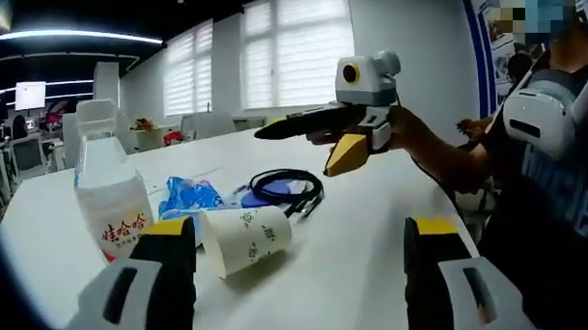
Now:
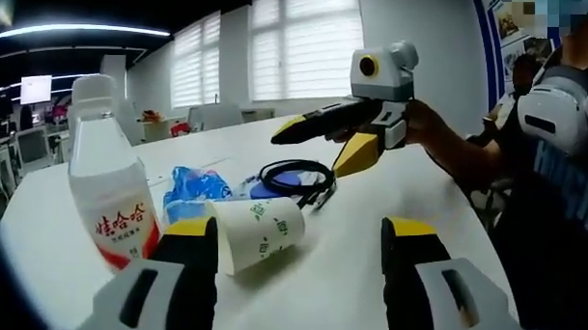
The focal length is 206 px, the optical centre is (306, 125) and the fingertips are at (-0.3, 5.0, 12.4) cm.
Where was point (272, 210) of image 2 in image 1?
[260, 218]
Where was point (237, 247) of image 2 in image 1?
[228, 252]
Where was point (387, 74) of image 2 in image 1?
[368, 81]
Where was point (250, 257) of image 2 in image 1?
[240, 261]
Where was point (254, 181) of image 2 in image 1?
[245, 191]
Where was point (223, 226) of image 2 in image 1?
[214, 233]
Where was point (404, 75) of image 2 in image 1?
[385, 81]
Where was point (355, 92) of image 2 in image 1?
[339, 98]
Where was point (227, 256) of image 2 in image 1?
[219, 260]
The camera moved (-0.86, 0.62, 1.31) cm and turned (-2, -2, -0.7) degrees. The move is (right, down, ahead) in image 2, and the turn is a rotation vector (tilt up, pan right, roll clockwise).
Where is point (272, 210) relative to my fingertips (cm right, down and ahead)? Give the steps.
Match in image 1: (260, 218)
Lens distortion: small
Corrected for the turn = (260, 218) rotated by (2, 2, 0.7) degrees = (267, 208)
Shift in x = 267 − 272 = -5 px, too small to triangulate
Estimated depth ≈ 17.2 cm
Right of the camera ≈ -3.1 cm
Down from the camera ≈ 7.6 cm
Offset = (right, down, depth) − fingertips = (-3.1, 7.6, 17.2) − (-0.3, 5.0, 12.4) = (-2.8, 2.6, 4.8) cm
Between the fingers? no
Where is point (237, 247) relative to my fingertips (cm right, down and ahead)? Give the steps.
Match in image 1: (228, 252)
Lens distortion: too large to triangulate
Estimated depth ≈ 12.9 cm
Right of the camera ≈ -5.3 cm
Down from the camera ≈ 9.2 cm
Offset = (right, down, depth) − fingertips = (-5.3, 9.2, 12.9) − (-0.3, 5.0, 12.4) = (-5.0, 4.2, 0.5) cm
Between the fingers? no
